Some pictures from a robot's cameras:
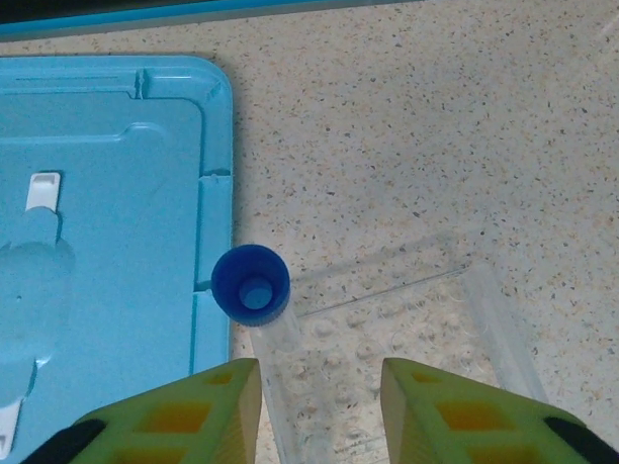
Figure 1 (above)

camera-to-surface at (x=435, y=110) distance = 284 mm
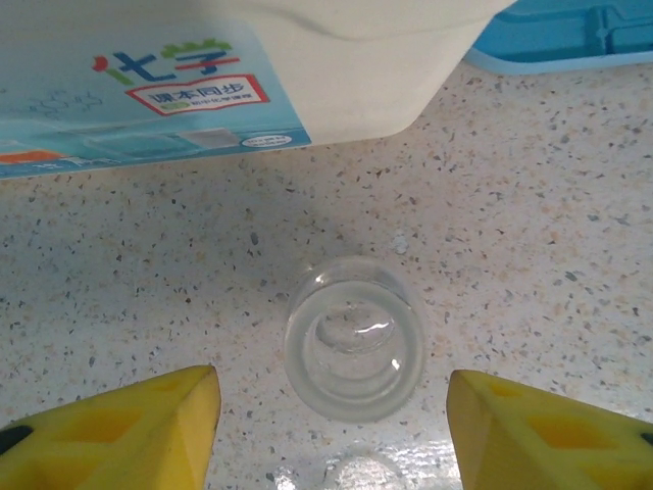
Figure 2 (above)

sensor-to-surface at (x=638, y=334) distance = 162 mm
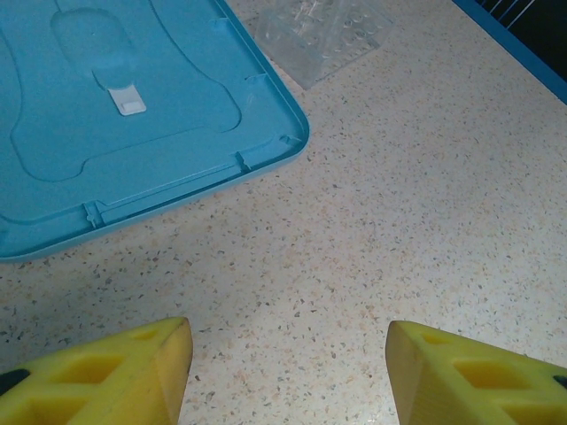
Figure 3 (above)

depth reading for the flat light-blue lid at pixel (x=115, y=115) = 250 mm
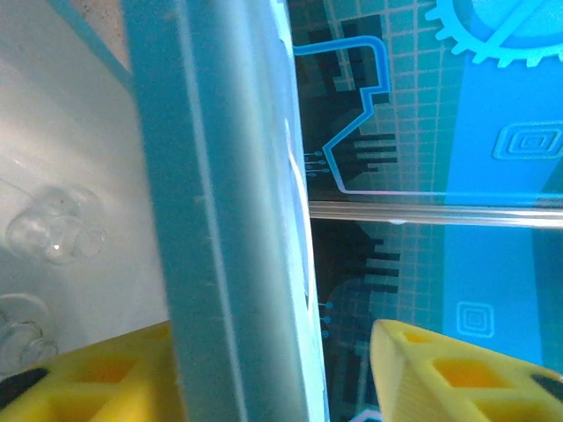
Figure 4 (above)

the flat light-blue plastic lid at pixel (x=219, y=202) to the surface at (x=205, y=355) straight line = 24 mm
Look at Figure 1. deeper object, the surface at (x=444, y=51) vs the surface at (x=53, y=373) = the surface at (x=444, y=51)
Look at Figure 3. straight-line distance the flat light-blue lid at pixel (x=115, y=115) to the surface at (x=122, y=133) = 17 mm
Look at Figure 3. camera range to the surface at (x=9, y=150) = 216 mm
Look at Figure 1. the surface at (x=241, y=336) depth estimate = 232 mm
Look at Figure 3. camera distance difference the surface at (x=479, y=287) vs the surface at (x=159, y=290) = 68 mm
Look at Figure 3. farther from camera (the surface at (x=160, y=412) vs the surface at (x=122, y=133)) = the surface at (x=122, y=133)
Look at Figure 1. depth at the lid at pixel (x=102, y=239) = 246 mm
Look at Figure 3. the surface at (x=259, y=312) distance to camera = 220 mm
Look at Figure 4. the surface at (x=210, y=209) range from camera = 52 mm
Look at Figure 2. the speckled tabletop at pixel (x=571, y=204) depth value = 166 mm
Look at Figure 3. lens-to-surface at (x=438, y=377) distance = 63 mm
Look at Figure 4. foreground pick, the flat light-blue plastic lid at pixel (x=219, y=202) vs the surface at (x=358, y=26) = the flat light-blue plastic lid at pixel (x=219, y=202)
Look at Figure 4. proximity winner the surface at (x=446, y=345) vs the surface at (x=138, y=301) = the surface at (x=446, y=345)
